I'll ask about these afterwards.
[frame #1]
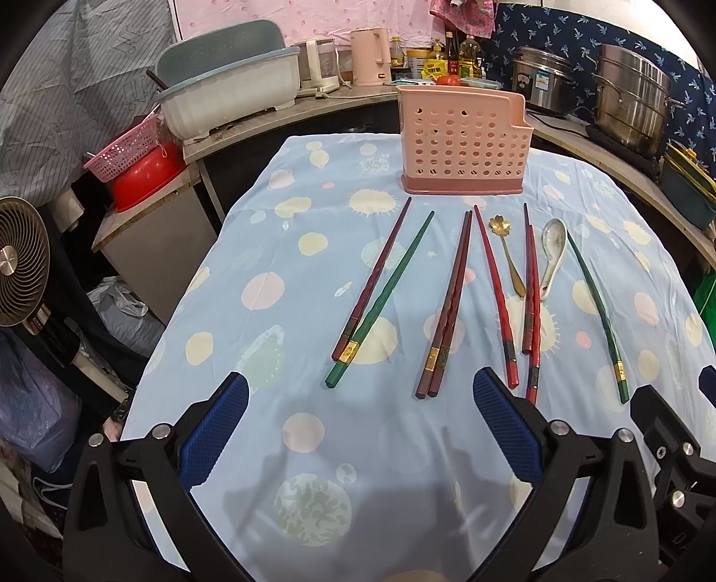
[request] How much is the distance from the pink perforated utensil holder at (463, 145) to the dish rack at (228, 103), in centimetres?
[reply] roughly 59.6 cm
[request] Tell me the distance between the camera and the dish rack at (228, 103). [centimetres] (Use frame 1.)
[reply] Estimated at 52.6 cm.
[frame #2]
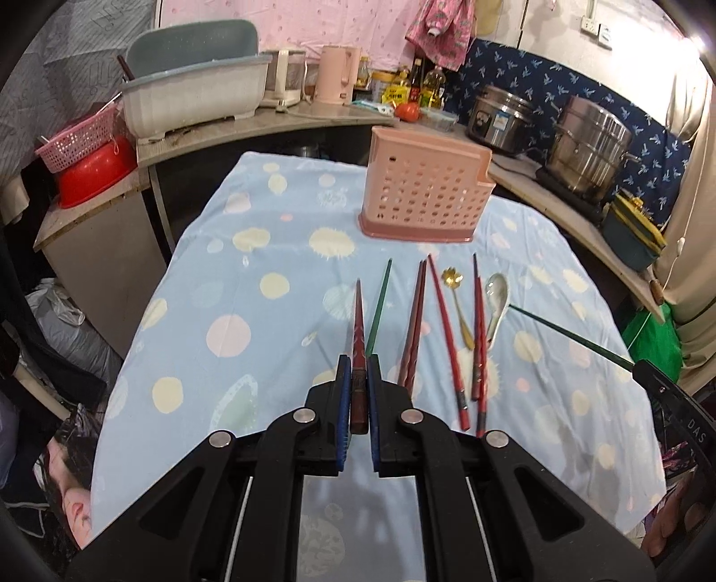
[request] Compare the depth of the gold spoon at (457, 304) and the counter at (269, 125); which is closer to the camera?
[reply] The closer one is the gold spoon.
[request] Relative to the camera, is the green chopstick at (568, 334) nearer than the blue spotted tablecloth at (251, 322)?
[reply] No
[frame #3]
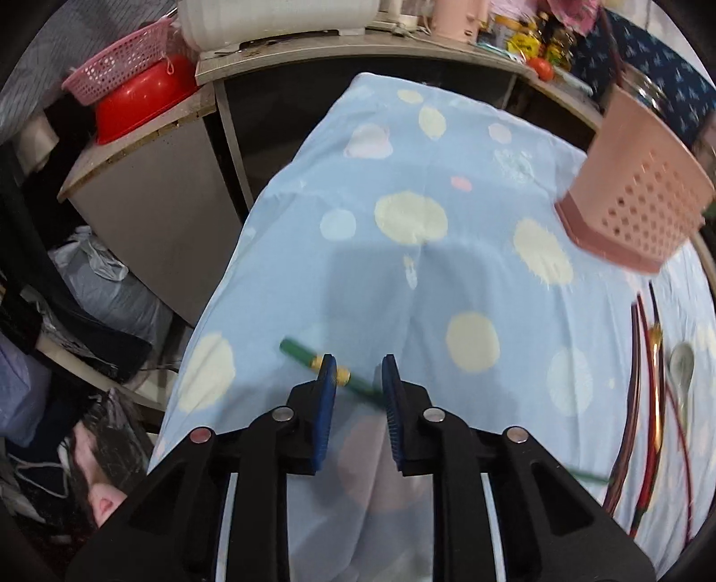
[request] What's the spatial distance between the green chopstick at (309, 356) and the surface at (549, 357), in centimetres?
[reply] Close to 14.2 cm.
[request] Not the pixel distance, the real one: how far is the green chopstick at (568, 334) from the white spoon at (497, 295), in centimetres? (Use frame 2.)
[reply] Approximately 13.4 cm.
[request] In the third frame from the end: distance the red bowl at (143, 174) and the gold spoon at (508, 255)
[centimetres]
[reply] Around 85.2 cm, point to point.
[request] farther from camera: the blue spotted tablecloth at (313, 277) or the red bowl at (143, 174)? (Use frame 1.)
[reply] The farther one is the red bowl.
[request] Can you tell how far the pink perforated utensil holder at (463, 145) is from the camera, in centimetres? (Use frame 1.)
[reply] Around 29.7 cm.
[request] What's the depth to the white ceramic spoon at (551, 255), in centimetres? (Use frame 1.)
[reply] The white ceramic spoon at (551, 255) sits about 25.4 cm away.
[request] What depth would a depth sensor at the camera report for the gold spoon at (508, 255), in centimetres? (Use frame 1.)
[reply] Estimated at 26.4 cm.
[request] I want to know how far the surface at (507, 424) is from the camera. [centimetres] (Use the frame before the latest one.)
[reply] Maybe 21.7 cm.
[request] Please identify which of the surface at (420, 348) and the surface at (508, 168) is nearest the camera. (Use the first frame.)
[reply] Looks like the surface at (420, 348).
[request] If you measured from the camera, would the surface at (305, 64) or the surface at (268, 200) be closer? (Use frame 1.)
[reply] I'd say the surface at (268, 200).
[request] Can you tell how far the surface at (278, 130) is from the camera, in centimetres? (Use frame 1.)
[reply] That's 59.9 cm.
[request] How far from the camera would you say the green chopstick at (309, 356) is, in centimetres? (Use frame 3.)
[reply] It's roughly 13.0 cm from the lens.
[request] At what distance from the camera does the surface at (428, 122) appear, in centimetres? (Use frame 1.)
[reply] Somewhere near 27.9 cm.
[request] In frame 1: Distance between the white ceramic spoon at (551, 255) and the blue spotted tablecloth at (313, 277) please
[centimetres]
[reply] 26.3 cm or so.
